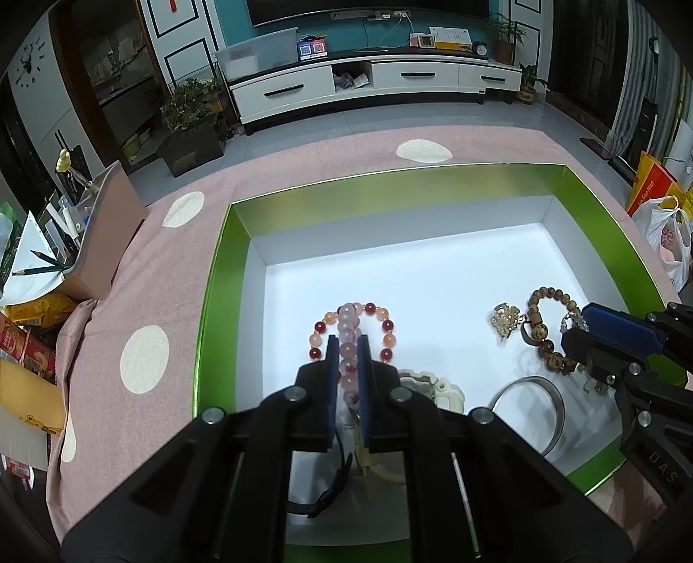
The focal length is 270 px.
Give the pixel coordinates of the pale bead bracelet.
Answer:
(347,341)

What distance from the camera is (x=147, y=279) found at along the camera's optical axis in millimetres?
239

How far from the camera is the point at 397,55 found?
3.841ft

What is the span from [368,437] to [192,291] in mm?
220

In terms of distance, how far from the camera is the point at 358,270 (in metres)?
0.209

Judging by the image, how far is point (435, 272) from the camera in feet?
0.653

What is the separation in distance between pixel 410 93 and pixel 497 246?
5.620ft

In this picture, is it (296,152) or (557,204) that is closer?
(557,204)

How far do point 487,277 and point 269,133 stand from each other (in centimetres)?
163.7

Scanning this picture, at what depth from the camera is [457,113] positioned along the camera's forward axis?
1375 mm

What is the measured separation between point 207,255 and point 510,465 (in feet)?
0.922

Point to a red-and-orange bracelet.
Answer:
(385,323)

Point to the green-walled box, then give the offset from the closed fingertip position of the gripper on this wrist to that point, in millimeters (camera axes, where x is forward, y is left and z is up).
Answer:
(218,277), offset (6, 71, 33)

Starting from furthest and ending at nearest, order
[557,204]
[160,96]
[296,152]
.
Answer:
[160,96]
[296,152]
[557,204]

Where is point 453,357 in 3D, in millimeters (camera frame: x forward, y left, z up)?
(160, -71, -54)

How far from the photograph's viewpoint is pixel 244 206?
166 millimetres

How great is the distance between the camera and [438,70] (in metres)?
1.259

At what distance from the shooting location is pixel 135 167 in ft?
5.669

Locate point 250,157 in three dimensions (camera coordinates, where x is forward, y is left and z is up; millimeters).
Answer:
(1281, 519, 638)

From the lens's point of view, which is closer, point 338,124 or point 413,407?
point 413,407
